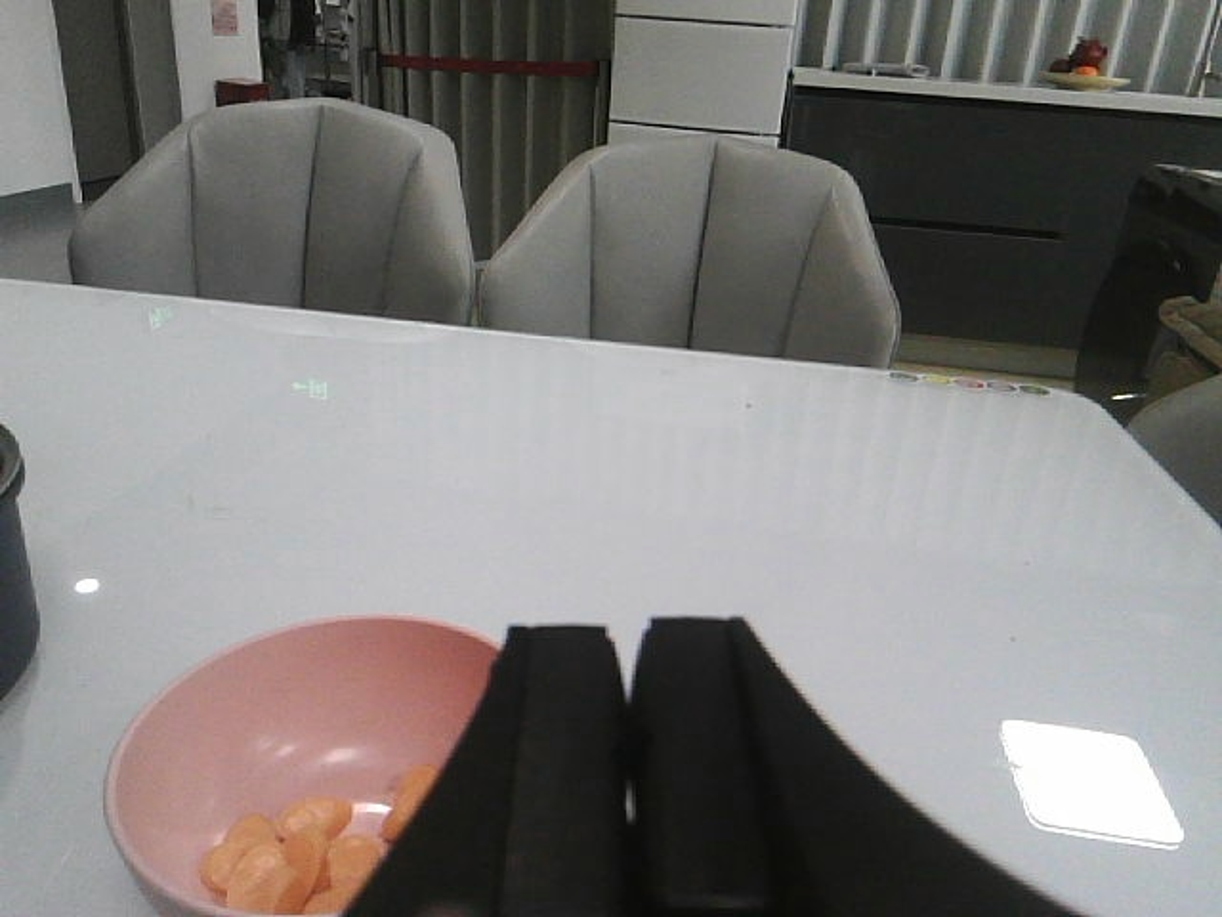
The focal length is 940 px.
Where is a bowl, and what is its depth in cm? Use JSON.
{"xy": [319, 707], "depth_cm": 35.8}
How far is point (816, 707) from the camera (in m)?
0.417
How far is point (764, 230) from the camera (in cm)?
112.4
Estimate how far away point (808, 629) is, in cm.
47.4
